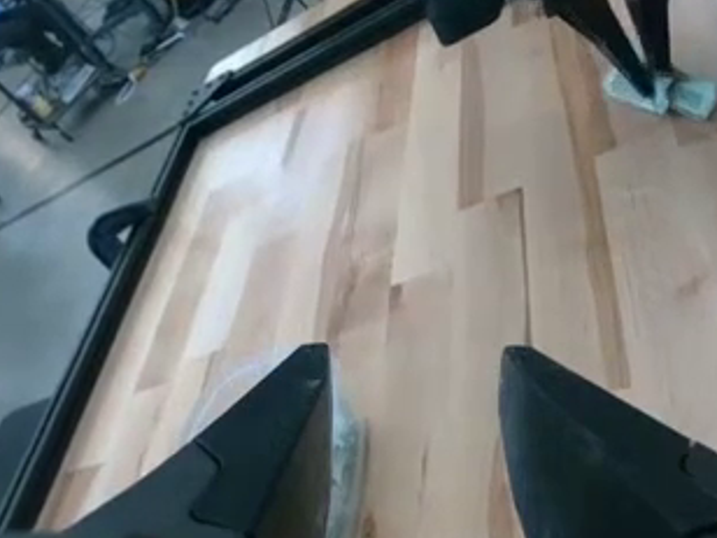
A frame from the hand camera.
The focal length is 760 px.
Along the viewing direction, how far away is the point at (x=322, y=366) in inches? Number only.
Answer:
3.9
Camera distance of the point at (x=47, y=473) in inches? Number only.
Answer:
21.4
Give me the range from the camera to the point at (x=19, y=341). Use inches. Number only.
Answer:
119.5
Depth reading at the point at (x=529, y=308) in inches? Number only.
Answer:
15.0
